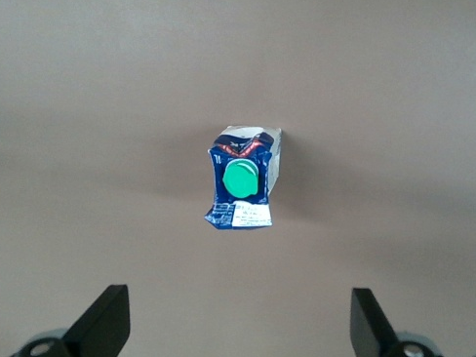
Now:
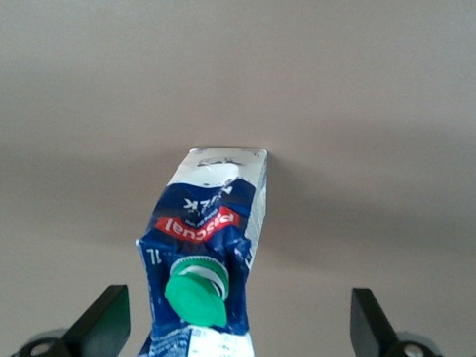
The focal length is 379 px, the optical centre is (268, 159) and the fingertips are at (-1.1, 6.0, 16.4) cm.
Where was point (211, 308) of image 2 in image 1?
[250, 183]
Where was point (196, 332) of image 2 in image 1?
[238, 206]
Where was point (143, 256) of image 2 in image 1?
[212, 158]
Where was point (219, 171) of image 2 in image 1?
[251, 130]
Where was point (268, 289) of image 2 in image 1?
[279, 235]
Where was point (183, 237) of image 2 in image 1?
[232, 154]
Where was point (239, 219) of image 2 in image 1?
[265, 145]
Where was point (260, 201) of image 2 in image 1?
[275, 163]
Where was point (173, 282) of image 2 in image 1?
[228, 170]
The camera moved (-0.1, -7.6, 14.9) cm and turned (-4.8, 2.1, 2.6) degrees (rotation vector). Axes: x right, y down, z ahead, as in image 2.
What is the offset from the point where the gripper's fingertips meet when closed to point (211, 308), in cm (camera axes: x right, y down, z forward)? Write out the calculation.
In image 1: (250, 183)
Lens distortion: small
Corrected for the turn = (250, 183) rotated by (4.8, -2.1, -2.6) degrees = (236, 152)
Shift in y = 152 - 308 = -156 px
Pixels from centre = 152 - 159 = -7 px
Depth = (focal length · move down - pixels from centre · move ahead) / shift = (379 · (-7.6) - (-7) · 14.9) / (-156) = (-2880.4 - (-104.3)) / (-156) = -2776.1 / (-156) = 17.8 cm
Right of the camera = (x - centre x) · depth / focal length = (211 - 268) · 17.8 / 379 = -2.7 cm
Down from the camera = (y - centre y) · depth / focal length = (308 - 159) · 17.8 / 379 = 7.0 cm
Offset = (right, down, depth) - fingertips = (-2.7, 7.0, 17.8) - (-1.1, 6.0, 16.4) = (-1.6, 1.0, 1.4) cm
If I closed now, would that point be between the fingertips? maybe
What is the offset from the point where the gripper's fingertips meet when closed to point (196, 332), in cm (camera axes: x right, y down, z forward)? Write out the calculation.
In image 1: (238, 206)
Lens distortion: small
Corrected for the turn = (238, 206) rotated by (4.8, -2.1, -2.6) degrees = (226, 176)
Shift in y = 176 - 332 = -156 px
Pixels from centre = 176 - 159 = 17 px
Depth = (focal length · move down - pixels from centre · move ahead) / shift = (379 · (-7.6) - 17 · 14.9) / (-156) = (-2880.4 - 253.3) / (-156) = -3133.7 / (-156) = 20.1 cm
Right of the camera = (x - centre x) · depth / focal length = (196 - 268) · 20.1 / 379 = -3.8 cm
Down from the camera = (y - centre y) · depth / focal length = (332 - 159) · 20.1 / 379 = 9.2 cm
Offset = (right, down, depth) - fingertips = (-3.8, 9.2, 20.1) - (-1.1, 6.0, 16.4) = (-2.7, 3.2, 3.7) cm
If I closed now, would that point be between the fingertips? no
